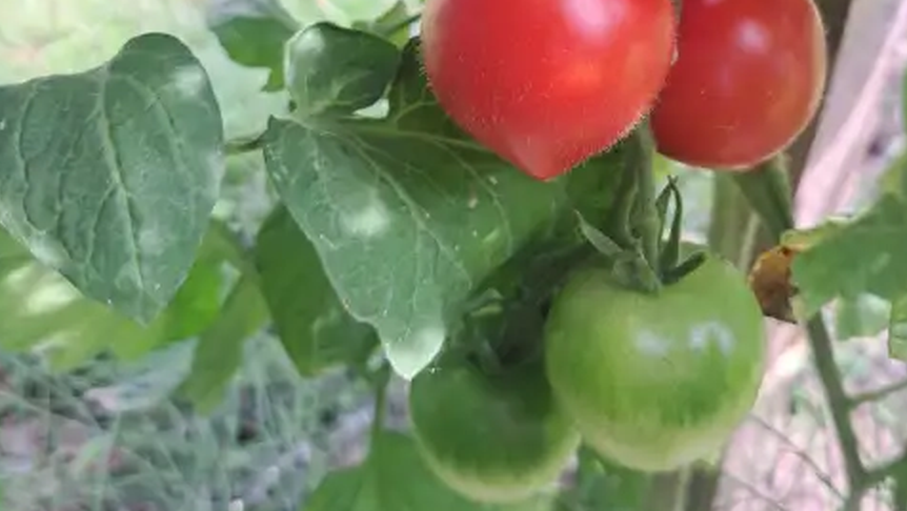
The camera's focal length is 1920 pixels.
the red tomato @ (x=547, y=44) or the green tomato @ (x=656, y=363) nearer to camera red tomato
How far back from the lens is the green leaf @ (x=404, y=214) in cm? Roughly is fine. Leave out the unit. 37
Tell me the distance from the viewpoint to the point at (x=728, y=105). (Unit: cm) Roughly is fine. Leave out the unit. 39
Check whether the distance from the camera to the point at (x=319, y=168) is below 10 cm. (Y/N) N
